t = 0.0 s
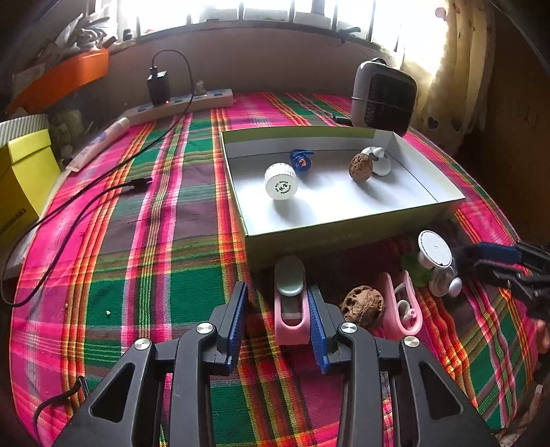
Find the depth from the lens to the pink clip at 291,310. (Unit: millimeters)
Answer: Close to 101 mm.
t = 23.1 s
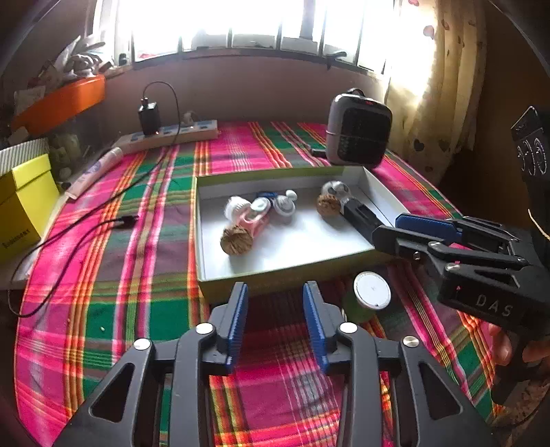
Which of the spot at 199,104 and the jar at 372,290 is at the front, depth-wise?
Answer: It's the jar at 372,290.
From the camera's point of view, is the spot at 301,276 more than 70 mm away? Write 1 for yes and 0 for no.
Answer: 1
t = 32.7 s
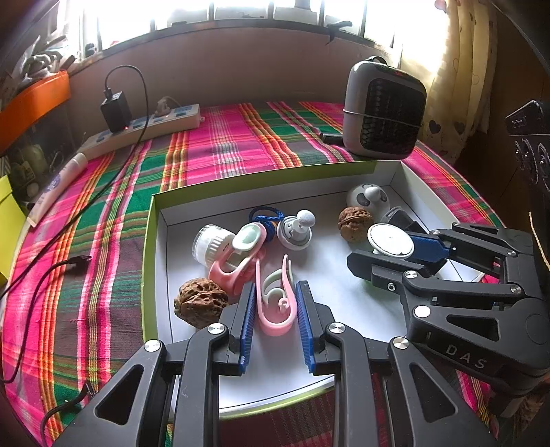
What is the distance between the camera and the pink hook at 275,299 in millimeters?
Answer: Close to 117 mm.
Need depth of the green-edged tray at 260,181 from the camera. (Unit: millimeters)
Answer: 162 mm.
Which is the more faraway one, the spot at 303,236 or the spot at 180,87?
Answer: The spot at 180,87 is farther.
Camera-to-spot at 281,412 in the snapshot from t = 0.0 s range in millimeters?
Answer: Roughly 82 mm.
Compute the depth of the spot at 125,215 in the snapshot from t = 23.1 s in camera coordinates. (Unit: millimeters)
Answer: I'd estimate 229 mm.
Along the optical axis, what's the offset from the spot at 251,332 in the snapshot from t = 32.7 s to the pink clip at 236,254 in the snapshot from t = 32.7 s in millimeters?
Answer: 33 mm more distance.
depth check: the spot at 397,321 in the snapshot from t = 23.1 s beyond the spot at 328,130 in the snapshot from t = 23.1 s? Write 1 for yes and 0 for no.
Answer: 0
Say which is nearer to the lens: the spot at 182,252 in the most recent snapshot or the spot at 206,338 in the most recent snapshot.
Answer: Should be the spot at 206,338 in the most recent snapshot.
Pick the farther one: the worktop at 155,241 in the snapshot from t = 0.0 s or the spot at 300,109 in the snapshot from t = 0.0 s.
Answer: The spot at 300,109 in the snapshot from t = 0.0 s is farther.
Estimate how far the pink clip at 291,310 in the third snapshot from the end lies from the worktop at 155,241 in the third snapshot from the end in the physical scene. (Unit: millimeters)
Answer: Best guess: 117 mm.
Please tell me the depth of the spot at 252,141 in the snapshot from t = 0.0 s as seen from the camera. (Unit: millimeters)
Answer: It's 214 mm away.
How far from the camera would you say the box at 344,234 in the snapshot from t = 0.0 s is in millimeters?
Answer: The depth is 132 mm.
